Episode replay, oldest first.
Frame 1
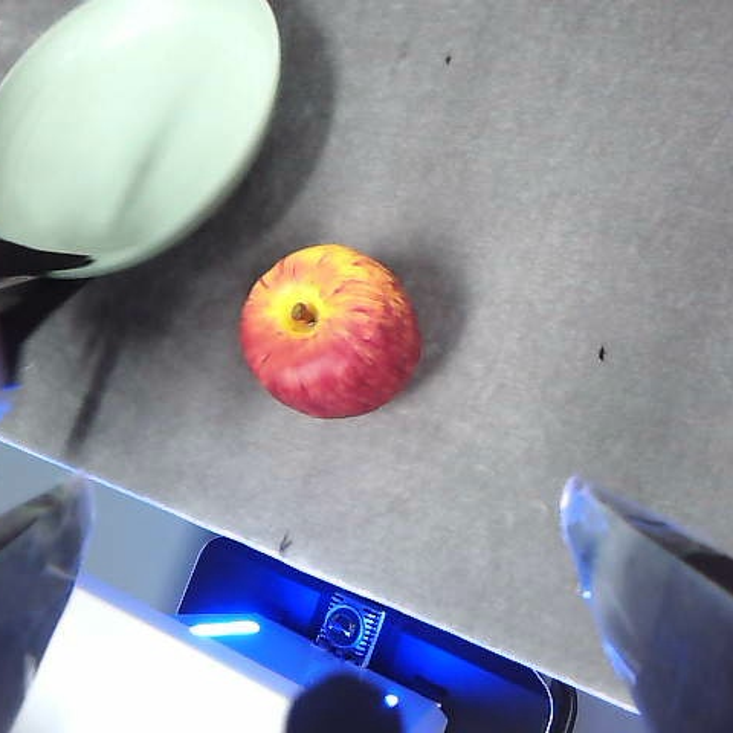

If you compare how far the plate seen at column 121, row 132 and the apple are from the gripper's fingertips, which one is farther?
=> plate
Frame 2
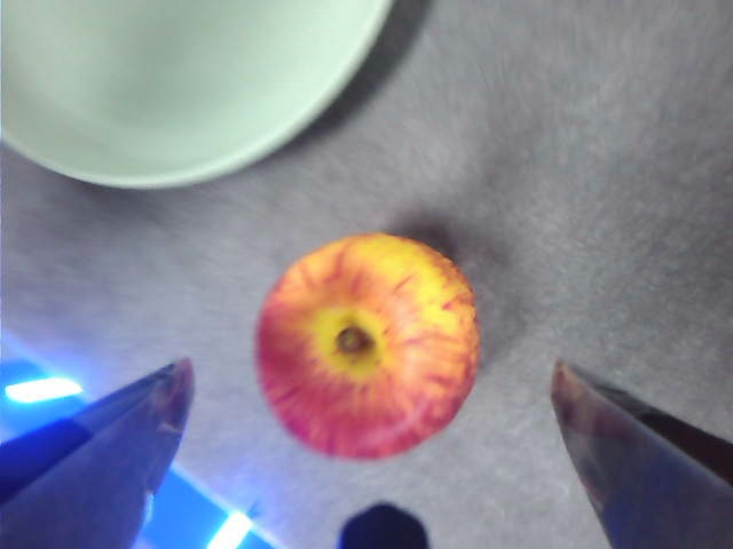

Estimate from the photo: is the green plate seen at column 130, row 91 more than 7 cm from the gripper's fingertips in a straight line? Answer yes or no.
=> Yes.
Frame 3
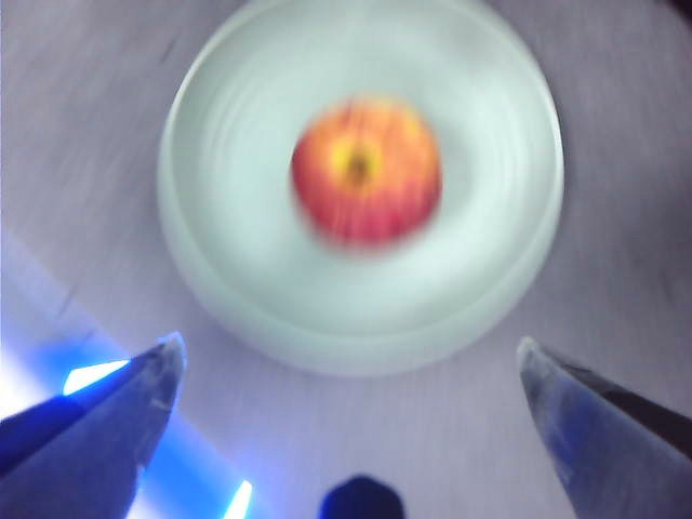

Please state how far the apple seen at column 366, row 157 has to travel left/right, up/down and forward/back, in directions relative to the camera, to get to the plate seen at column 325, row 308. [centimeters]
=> 2.0 to the left, then 6.9 down, then 7.1 forward
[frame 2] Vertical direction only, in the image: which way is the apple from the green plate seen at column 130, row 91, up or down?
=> down
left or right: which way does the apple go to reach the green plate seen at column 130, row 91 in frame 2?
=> left
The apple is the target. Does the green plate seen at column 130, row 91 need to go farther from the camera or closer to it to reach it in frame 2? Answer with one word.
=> closer
